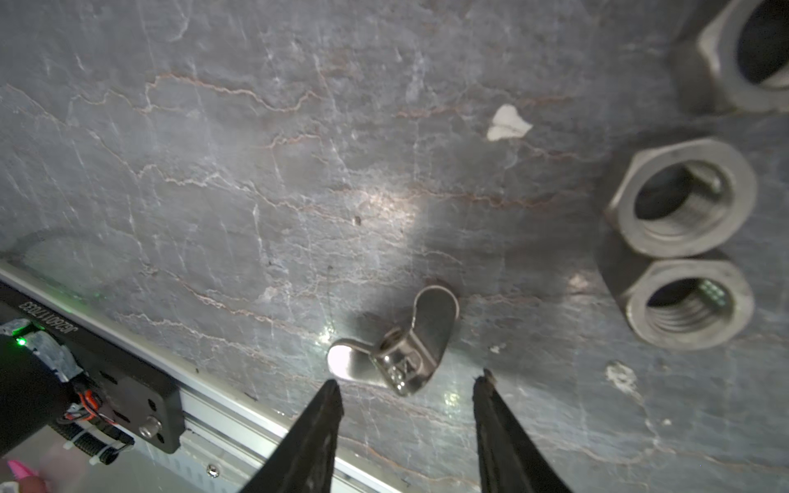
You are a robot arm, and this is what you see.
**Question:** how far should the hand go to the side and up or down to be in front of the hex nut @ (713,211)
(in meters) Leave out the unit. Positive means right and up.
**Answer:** +0.067, +0.065

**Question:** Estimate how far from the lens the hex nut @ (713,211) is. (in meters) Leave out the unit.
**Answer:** 0.059

